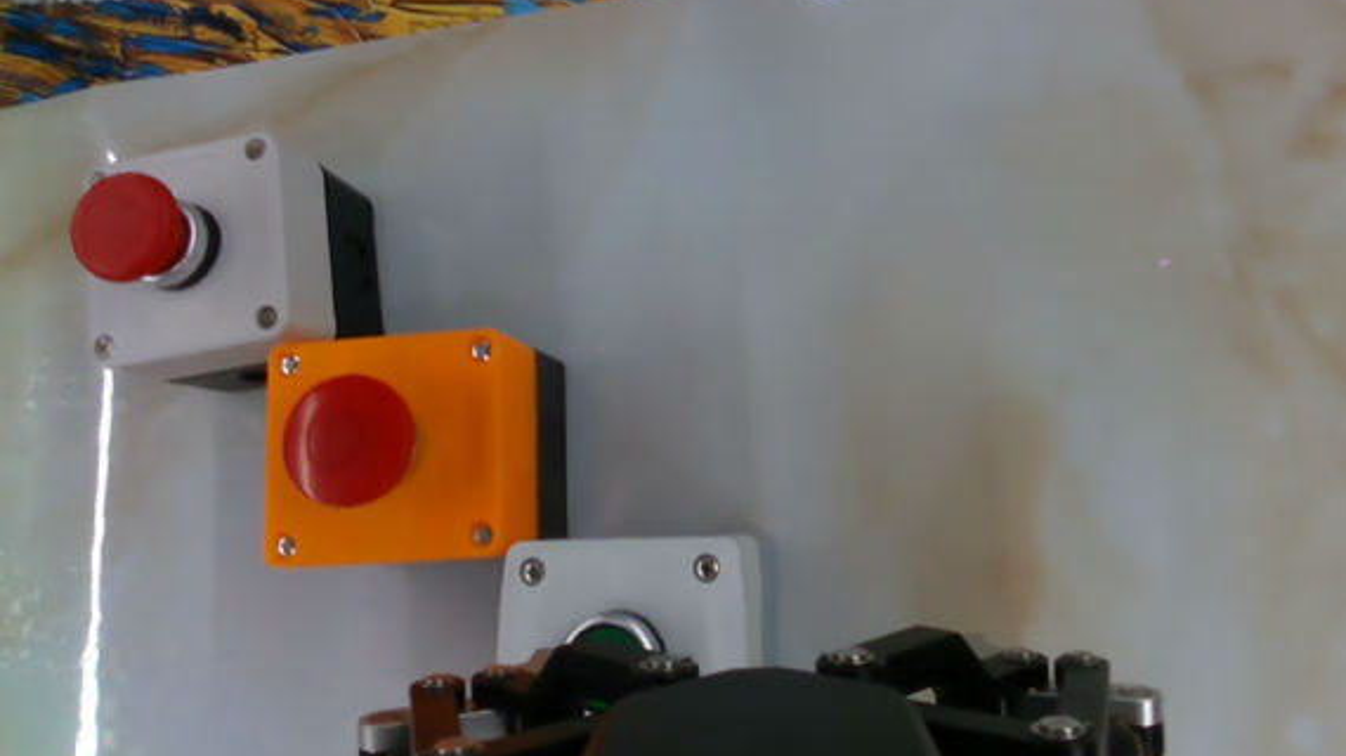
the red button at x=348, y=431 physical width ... 4 cm
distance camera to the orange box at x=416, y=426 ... 34 cm
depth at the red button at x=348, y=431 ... 32 cm
